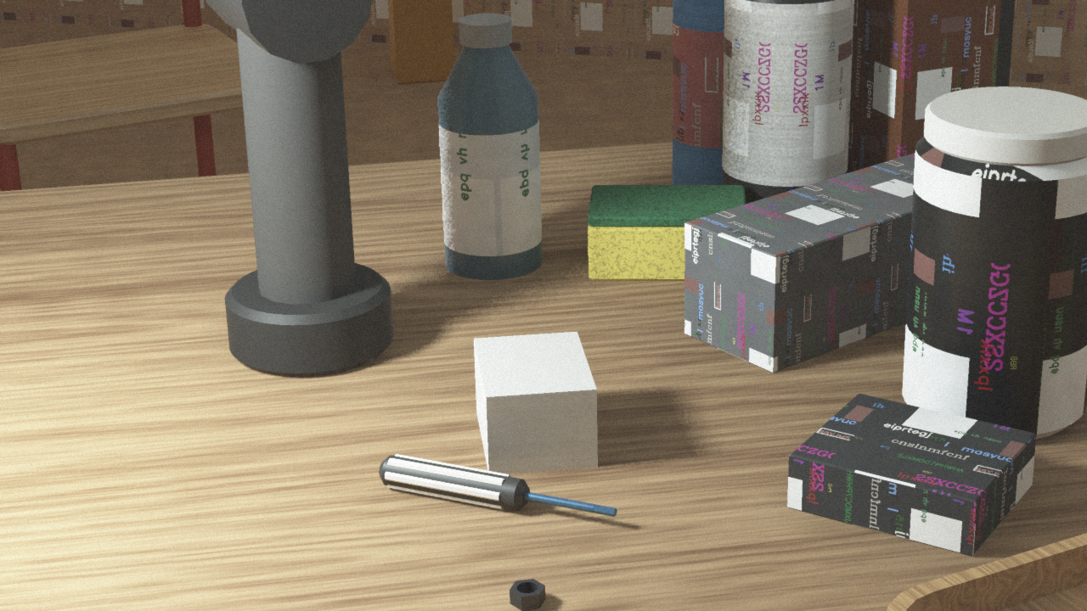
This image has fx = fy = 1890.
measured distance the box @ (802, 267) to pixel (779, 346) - 1.7 in
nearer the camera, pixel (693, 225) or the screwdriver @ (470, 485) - the screwdriver @ (470, 485)
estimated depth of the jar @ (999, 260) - 33.7 in
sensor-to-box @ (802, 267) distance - 37.9 in
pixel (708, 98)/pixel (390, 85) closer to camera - pixel (708, 98)
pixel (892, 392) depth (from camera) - 37.3 in
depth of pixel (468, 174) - 42.6 in
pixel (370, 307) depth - 38.7 in
